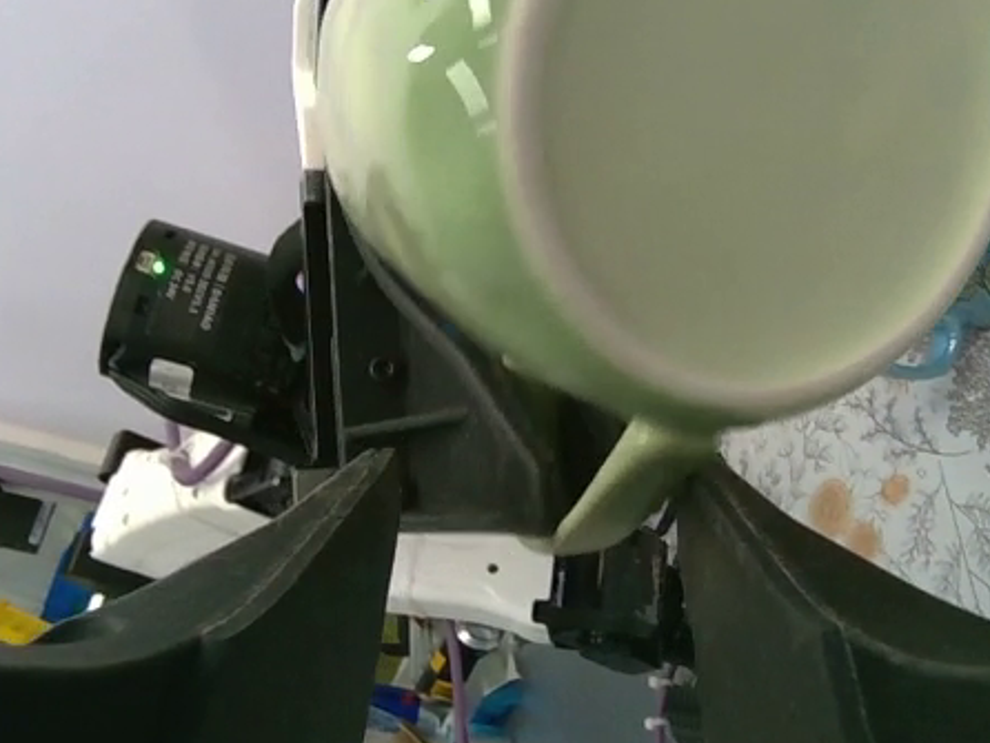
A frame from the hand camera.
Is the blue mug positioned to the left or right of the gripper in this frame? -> Right, judging by the image.
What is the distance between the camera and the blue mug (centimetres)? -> The depth is 45.3 centimeters.
